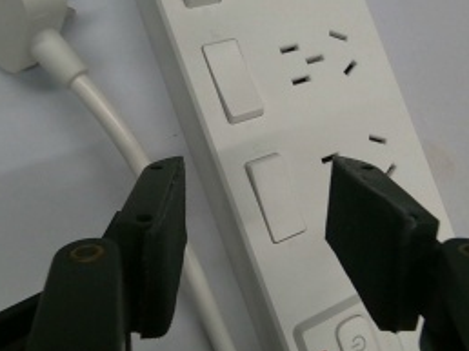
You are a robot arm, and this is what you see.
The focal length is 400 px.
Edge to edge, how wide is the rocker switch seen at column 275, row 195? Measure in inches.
0.5in.
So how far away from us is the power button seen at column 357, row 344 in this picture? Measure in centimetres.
13.6cm.
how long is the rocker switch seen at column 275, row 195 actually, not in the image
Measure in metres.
0.030m.
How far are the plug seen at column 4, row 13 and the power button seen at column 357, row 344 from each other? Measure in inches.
6.1in.
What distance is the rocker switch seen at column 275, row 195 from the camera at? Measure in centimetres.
13.7cm.
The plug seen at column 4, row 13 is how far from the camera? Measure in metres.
0.118m.
